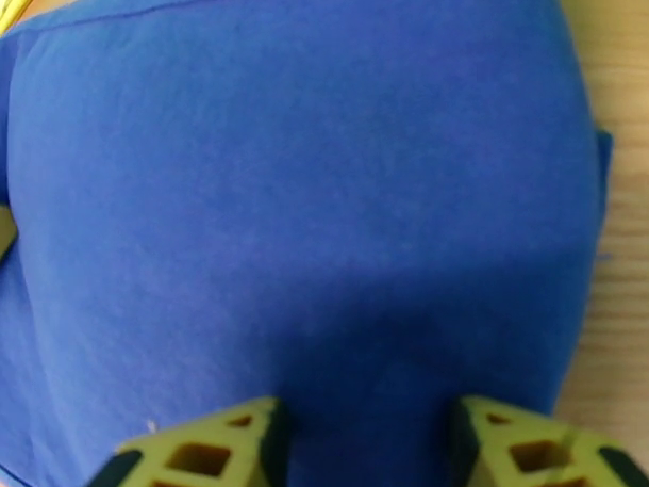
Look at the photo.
The remaining forward travel before the fingers are even with the blue cloth seen at <283, 179> is 4.3 cm.
Aligning the TCP with the blue cloth seen at <283, 179> requires a shift to the left.
From the hand camera's perspective, the blue cloth seen at <283, 179> is offset from the gripper centerline by 3.7 cm up.
